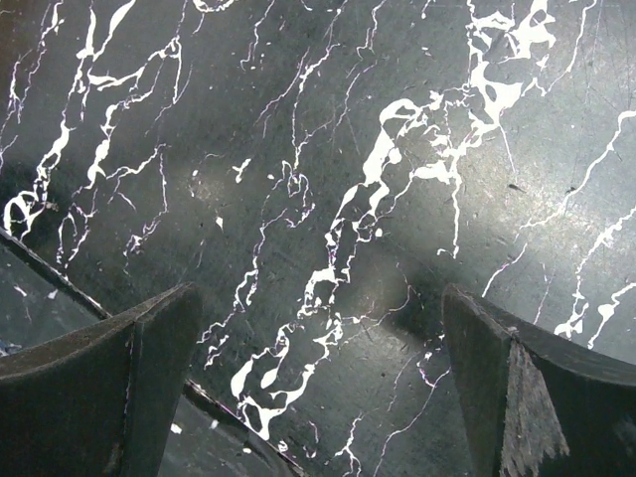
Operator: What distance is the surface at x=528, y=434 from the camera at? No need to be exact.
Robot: 3 inches
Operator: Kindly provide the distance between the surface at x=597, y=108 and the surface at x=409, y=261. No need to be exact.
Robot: 5 inches
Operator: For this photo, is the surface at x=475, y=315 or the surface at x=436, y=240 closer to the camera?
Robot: the surface at x=475, y=315
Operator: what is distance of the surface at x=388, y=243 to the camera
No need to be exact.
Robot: 9 inches
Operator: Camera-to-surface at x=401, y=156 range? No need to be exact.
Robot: 9 inches
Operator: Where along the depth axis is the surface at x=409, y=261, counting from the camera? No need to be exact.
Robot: 9 inches
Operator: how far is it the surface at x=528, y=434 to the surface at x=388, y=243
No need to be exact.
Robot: 6 inches
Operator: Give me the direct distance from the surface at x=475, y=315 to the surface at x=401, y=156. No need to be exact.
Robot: 6 inches
